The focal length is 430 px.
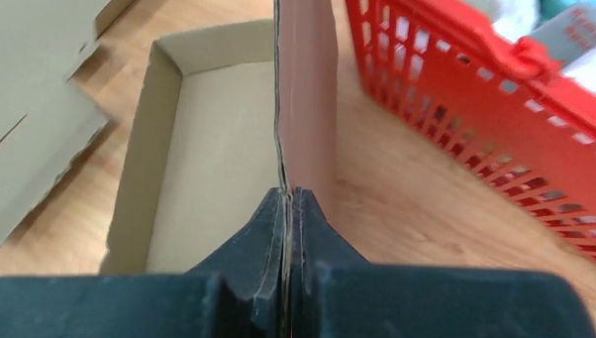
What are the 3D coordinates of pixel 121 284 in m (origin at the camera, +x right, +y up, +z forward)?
(-0.014, -0.009, 0.034)

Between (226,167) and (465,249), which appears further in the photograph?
(226,167)

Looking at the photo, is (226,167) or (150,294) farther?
(226,167)

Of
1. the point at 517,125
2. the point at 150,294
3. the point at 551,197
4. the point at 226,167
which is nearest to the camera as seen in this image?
the point at 150,294

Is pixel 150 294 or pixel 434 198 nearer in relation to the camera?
pixel 150 294

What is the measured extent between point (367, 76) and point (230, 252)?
34.7cm

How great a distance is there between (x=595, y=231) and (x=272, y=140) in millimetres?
301

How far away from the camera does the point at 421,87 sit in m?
0.346

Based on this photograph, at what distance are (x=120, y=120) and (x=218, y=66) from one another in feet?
0.423

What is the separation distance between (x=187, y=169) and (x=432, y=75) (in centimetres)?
27.3

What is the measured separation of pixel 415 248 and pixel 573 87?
9.69 inches

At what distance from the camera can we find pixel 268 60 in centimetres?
48.2

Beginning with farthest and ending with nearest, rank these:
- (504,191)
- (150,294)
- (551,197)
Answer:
1. (504,191)
2. (551,197)
3. (150,294)

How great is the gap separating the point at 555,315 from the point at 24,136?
56.4 centimetres

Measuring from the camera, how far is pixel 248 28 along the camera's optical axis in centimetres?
43.5

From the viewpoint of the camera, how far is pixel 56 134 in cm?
48.2

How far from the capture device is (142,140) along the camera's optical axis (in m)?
0.432

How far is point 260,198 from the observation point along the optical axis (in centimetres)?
44.5

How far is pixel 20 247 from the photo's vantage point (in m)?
0.451

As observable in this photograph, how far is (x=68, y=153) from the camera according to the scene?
0.473 m

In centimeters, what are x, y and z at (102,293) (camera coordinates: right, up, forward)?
(-1.5, -1.0, 3.3)

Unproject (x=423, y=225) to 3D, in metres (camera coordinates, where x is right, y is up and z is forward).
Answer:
(0.126, -0.056, 0.433)

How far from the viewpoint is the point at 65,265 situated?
444 mm
